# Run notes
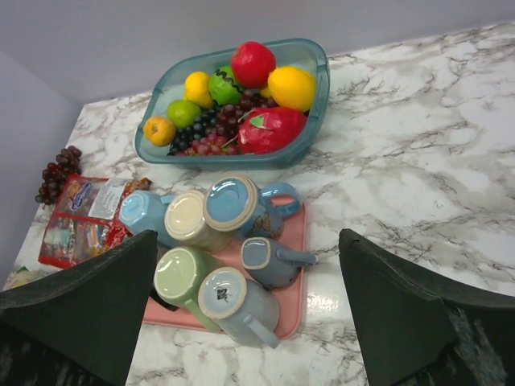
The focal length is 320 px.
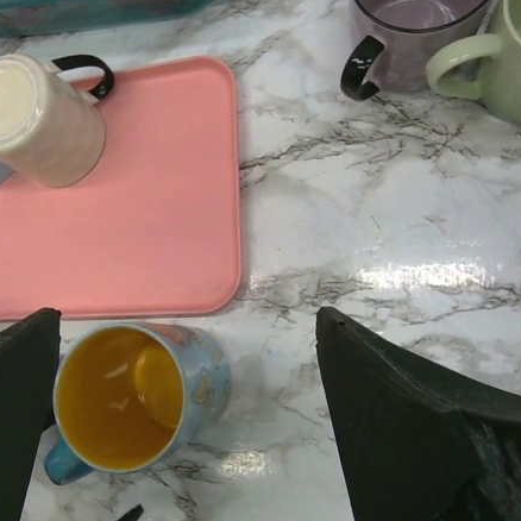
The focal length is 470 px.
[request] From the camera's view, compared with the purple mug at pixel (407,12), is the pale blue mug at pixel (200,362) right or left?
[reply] left
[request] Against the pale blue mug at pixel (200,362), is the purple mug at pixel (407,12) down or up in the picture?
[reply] up
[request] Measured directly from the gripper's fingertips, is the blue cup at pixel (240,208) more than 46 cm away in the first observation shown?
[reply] no
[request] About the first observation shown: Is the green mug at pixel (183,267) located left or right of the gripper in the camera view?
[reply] left
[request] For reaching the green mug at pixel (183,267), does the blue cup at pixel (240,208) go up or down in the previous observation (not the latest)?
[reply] down
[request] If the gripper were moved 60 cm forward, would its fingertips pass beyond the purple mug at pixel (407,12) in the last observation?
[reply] yes
